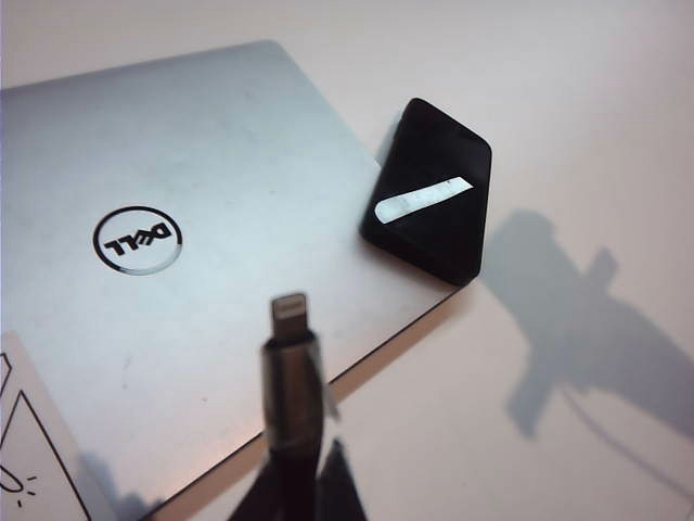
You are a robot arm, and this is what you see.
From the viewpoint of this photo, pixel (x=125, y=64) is 12.9 inches away.
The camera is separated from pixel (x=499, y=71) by 19.3 inches.
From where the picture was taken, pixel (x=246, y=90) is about 12.9 inches away.
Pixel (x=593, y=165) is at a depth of 18.3 inches.
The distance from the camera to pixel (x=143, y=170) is 10.6 inches.
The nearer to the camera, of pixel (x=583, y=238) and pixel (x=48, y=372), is pixel (x=48, y=372).
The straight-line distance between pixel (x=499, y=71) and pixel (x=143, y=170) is 14.5 inches.
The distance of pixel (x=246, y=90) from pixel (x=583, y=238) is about 11.3 inches.
